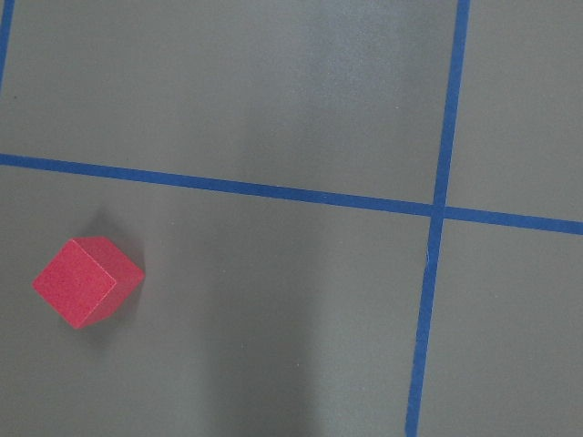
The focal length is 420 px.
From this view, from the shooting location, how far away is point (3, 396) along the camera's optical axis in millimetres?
373

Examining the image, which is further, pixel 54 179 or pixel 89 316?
pixel 54 179

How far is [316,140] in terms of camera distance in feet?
1.17

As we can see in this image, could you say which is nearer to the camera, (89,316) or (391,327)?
(89,316)

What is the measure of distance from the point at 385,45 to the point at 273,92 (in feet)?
0.33

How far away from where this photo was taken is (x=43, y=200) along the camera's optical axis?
14.74 inches

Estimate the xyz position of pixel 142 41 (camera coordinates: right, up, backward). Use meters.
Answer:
(-0.131, 0.155, -0.370)

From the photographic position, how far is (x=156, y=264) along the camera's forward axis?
0.36m

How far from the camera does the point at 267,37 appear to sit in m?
0.36

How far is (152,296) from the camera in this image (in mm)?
365

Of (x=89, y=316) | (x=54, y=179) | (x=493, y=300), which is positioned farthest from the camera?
(x=54, y=179)

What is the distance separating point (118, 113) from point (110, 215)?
90 mm

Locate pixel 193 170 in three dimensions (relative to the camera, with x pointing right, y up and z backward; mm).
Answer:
(-85, 40, -364)

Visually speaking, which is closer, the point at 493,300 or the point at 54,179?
the point at 493,300

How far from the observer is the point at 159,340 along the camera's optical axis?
36.4 cm

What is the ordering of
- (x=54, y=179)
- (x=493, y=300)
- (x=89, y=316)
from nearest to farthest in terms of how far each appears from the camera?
(x=89, y=316)
(x=493, y=300)
(x=54, y=179)

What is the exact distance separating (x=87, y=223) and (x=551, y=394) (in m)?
0.41

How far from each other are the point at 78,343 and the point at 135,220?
0.392ft

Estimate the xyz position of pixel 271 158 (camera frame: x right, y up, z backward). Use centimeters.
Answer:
(-1.8, 5.0, -35.9)

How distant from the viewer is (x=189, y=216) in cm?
36.4

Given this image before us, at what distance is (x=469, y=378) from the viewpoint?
1.123 feet

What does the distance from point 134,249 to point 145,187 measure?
0.06 m

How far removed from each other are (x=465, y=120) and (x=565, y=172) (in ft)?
0.29
